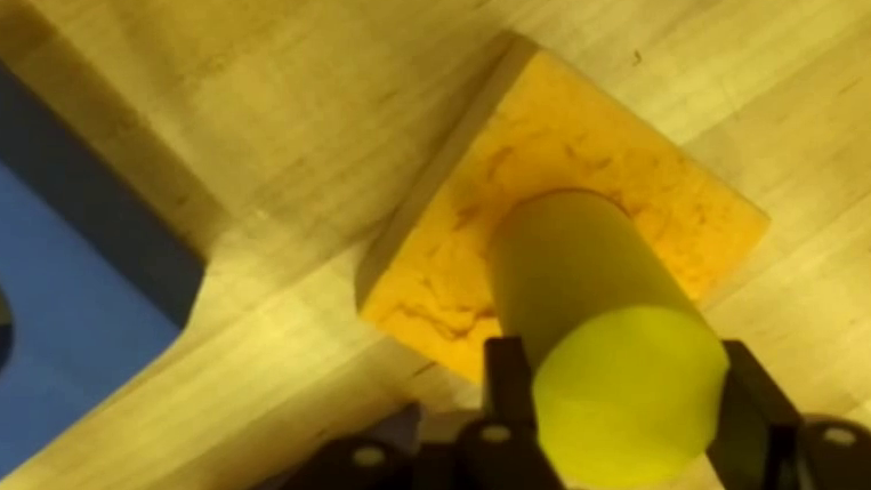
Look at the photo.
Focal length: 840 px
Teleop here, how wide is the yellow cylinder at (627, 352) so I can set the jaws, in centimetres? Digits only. 3.3
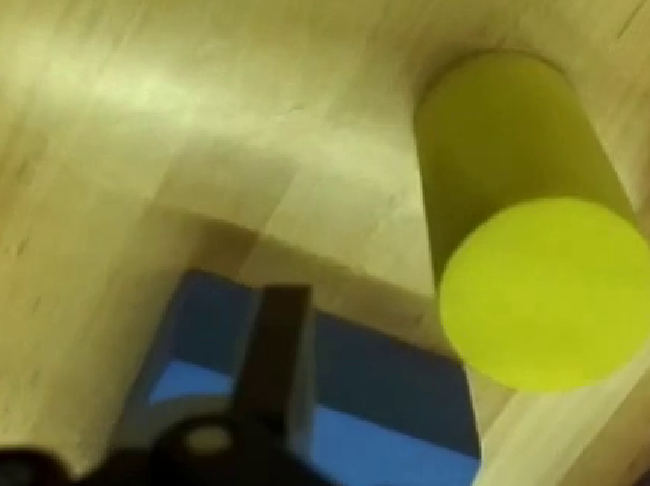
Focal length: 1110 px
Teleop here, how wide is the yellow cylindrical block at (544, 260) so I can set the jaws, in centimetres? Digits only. 3.5
